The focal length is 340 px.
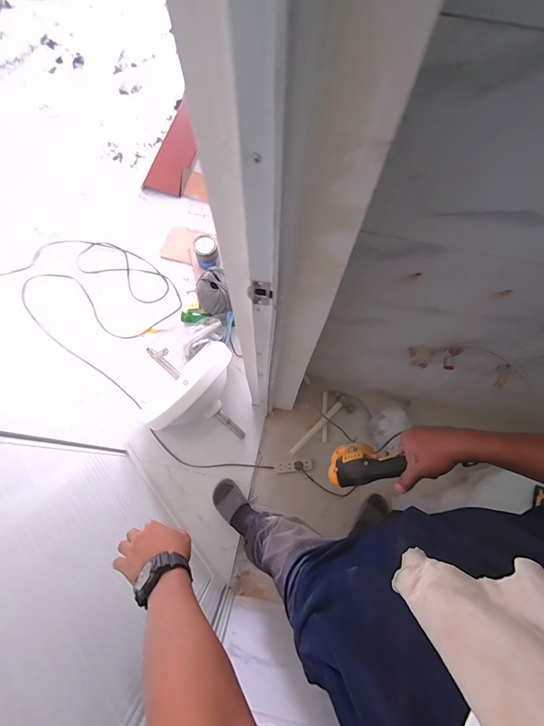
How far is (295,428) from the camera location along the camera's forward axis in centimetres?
137.8

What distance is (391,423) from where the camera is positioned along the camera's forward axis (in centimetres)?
133.4

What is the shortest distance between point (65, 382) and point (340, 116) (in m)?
1.48

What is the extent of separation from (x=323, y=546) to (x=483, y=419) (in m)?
1.17

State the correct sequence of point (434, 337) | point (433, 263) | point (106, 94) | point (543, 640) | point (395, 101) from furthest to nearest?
point (106, 94)
point (434, 337)
point (433, 263)
point (395, 101)
point (543, 640)

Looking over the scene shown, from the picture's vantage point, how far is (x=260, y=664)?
2.601 feet

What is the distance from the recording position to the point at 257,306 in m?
0.53

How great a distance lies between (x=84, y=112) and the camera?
183.7 cm

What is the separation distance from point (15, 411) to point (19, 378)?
148mm

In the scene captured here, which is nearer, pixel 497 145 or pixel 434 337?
pixel 497 145

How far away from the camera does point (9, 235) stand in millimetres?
1647

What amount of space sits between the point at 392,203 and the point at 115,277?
138.5 centimetres

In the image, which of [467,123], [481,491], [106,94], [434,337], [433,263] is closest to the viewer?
[467,123]

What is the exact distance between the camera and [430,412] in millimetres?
1444

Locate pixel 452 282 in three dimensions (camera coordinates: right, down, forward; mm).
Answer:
(372, -165, 691)

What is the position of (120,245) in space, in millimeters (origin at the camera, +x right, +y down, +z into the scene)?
(-726, -563, 1607)

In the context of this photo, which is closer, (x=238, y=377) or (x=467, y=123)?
(x=467, y=123)

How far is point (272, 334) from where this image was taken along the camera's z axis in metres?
0.58

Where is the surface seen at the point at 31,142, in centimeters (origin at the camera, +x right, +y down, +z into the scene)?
(-130.5, -119.4, 182.2)

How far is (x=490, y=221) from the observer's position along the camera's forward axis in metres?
0.53

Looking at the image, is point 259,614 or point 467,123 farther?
point 259,614

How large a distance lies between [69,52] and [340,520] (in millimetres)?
2927

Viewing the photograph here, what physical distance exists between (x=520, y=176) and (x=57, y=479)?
988 millimetres
